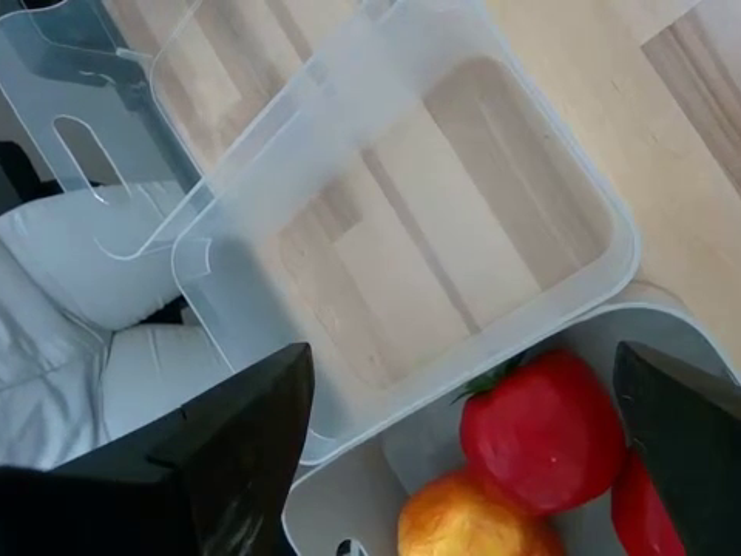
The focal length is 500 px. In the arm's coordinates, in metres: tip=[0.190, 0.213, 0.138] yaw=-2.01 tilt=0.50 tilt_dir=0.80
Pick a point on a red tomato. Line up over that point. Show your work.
Red tomato: at (541, 427)
Where the gripper would land: (581, 268)
Gap right in the image ≈ -0.003 m
Gap up in the image ≈ -0.055 m
Image right, in the arm's axes = (cos(yaw), sin(yaw)) = (cos(-2.01), sin(-2.01)) = (-0.425, -0.905)
Image up, in the arm's axes = (-sin(yaw), cos(yaw)) = (0.905, -0.425)
Move = gap right × image right + gap up × image up = -0.003 × (-0.425, -0.905) + (-0.055) × (0.905, -0.425) = (-0.049, 0.026) m
New position = tip + move = (0.190, 0.213) + (-0.049, 0.026) = (0.141, 0.239) m
Distance to move = √((-0.049)² + 0.026²) = 0.055 m
Lined up to begin with (within 0.02 m)? 0.055 ≥ 0.02, so no
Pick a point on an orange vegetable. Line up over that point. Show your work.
Orange vegetable: at (459, 519)
Where the gripper would land: (581, 268)
Gap right in the image ≈ -0.037 m
Gap up in the image ≈ -0.109 m
Image right, in the arm's axes = (cos(yaw), sin(yaw)) = (cos(-2.01), sin(-2.01)) = (-0.425, -0.905)
Image up, in the arm's axes = (-sin(yaw), cos(yaw)) = (0.905, -0.425)
Move = gap right × image right + gap up × image up = -0.037 × (-0.425, -0.905) + (-0.109) × (0.905, -0.425) = (-0.083, 0.080) m
New position = tip + move = (0.190, 0.213) + (-0.083, 0.080) = (0.107, 0.293) m
Distance to move = √((-0.083)² + 0.080²) = 0.115 m
Lined up to begin with (within 0.02 m)? 0.115 ≥ 0.02, so no
